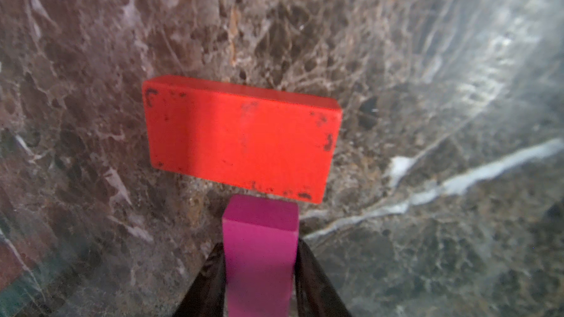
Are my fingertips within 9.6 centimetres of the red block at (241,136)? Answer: Yes.
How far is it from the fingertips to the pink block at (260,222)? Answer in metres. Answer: About 0.027 metres.
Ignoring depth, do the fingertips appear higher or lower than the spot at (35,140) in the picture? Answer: Lower.
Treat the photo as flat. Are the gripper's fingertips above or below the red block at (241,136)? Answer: Below.
